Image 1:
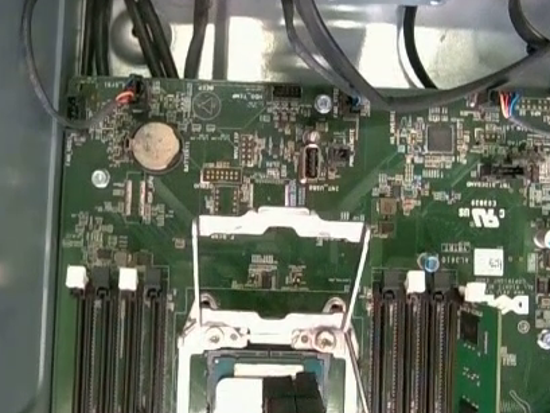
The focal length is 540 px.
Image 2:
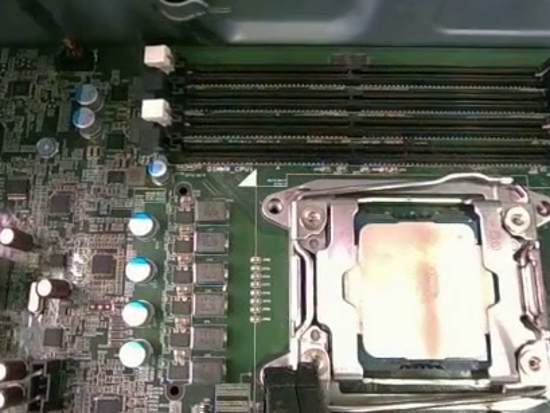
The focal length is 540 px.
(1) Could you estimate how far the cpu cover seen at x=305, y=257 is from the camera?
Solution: 0.177 m.
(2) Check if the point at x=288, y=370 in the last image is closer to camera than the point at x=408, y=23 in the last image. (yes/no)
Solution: Yes.
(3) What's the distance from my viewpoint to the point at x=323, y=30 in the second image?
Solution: 0.197 m.
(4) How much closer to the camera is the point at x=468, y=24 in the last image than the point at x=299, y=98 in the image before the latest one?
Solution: 0.035 m.
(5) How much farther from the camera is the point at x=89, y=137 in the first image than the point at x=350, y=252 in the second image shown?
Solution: 0.049 m.
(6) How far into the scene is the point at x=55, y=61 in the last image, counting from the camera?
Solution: 0.195 m.
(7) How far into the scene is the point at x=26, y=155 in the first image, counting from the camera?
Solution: 0.194 m.
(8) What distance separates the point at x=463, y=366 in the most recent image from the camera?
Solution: 0.172 m.
